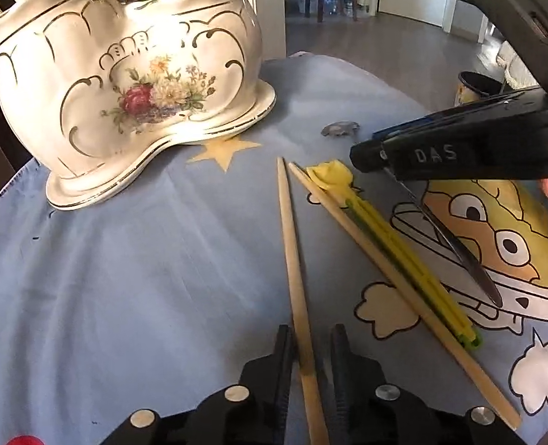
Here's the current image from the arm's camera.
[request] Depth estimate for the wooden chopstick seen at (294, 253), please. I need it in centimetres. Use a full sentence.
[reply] Relative to the camera, the wooden chopstick seen at (294, 253) sits at a depth of 15.1 centimetres.
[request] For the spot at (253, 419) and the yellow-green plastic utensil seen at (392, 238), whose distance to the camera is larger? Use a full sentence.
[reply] Between the spot at (253, 419) and the yellow-green plastic utensil seen at (392, 238), the one lying at greater depth is the yellow-green plastic utensil seen at (392, 238).
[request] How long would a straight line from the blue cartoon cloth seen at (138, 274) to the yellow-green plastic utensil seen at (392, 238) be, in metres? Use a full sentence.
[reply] Taking depth into account, the blue cartoon cloth seen at (138, 274) and the yellow-green plastic utensil seen at (392, 238) are 0.133 metres apart.
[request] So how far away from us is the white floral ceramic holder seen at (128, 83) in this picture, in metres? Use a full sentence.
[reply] In this image, the depth of the white floral ceramic holder seen at (128, 83) is roughly 0.146 metres.
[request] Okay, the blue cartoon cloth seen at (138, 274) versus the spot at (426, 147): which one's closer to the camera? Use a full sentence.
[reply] When the blue cartoon cloth seen at (138, 274) and the spot at (426, 147) are compared by distance to the camera, the closer is the spot at (426, 147).
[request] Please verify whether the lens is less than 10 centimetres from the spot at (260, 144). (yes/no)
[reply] no
